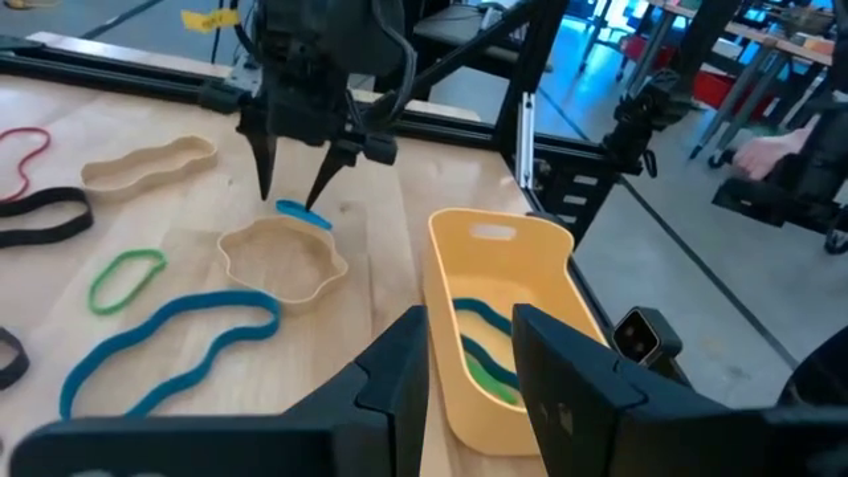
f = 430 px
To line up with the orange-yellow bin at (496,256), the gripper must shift right.
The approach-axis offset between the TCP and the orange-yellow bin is 11.7 inches.
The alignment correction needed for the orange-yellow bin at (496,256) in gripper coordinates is 2.2 inches right and 4.0 inches down.
